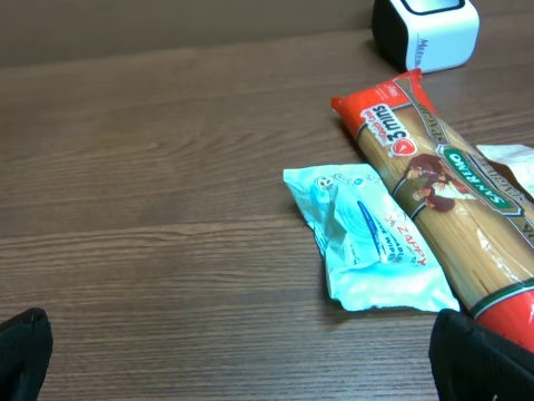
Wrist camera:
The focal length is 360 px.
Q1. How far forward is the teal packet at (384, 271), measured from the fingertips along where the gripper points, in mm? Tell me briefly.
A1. Still 120 mm.

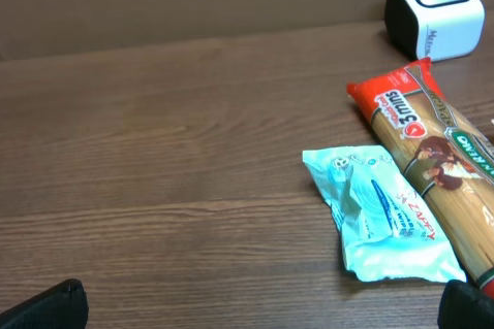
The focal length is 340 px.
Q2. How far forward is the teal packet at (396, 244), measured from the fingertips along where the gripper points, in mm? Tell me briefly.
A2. Still 120 mm.

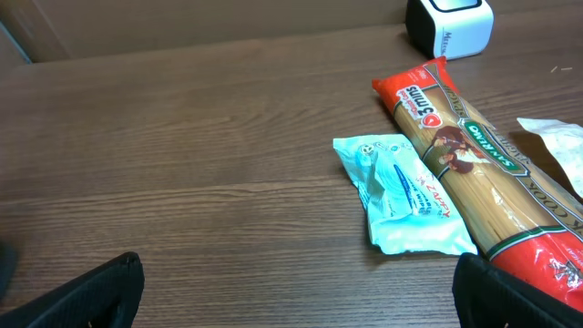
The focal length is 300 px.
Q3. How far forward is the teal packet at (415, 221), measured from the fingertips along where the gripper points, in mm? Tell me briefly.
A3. Still 120 mm.

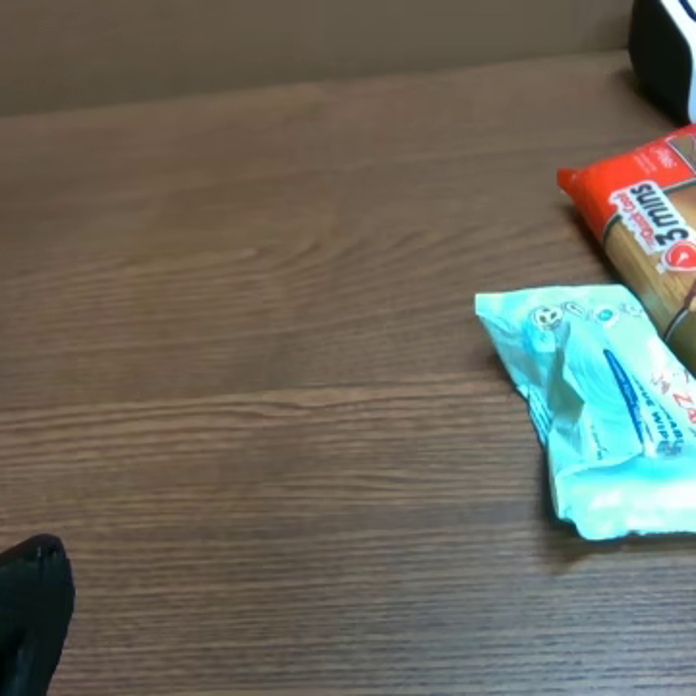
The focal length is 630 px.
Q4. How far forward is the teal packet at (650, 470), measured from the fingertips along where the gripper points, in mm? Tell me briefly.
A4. Still 120 mm.

